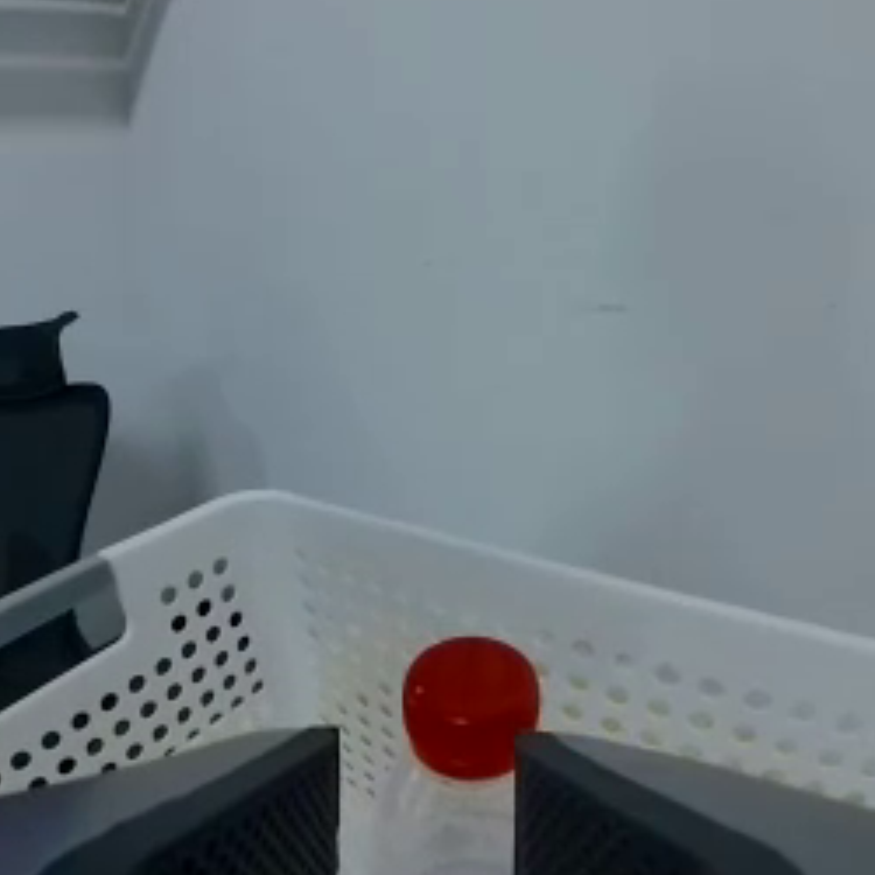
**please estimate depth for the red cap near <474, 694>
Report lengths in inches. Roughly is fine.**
Estimated at 5 inches.

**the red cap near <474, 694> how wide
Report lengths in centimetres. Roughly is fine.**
The red cap near <474, 694>: about 3 centimetres.

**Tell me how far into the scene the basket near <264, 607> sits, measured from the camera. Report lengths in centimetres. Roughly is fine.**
Roughly 27 centimetres from the viewpoint.

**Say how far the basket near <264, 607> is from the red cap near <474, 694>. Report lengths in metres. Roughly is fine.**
Around 0.19 metres, point to point.

